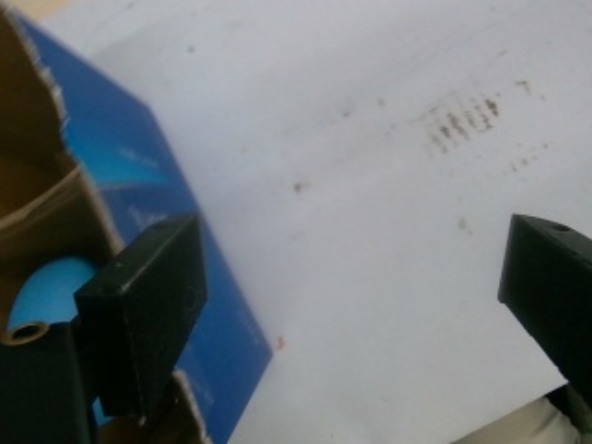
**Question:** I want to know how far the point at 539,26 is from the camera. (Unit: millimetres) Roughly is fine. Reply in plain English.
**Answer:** As far as I can tell, the point at 539,26 is 331mm from the camera.

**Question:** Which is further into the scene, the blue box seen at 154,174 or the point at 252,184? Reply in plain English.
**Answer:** Of the pair the blue box seen at 154,174 and the point at 252,184, the one farther out is the point at 252,184.

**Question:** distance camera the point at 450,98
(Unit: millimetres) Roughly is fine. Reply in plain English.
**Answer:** The range from the camera to the point at 450,98 is 337mm.

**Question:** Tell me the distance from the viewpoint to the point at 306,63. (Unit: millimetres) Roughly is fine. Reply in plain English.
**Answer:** Measured from the camera, the point at 306,63 is 349mm away.

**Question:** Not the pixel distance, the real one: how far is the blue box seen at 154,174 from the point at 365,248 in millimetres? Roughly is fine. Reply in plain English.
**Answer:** Taking depth into account, the blue box seen at 154,174 and the point at 365,248 are 177mm apart.

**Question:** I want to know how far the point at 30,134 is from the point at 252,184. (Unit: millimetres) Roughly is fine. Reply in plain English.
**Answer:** The 3D distance between the point at 30,134 and the point at 252,184 comes to 172mm.

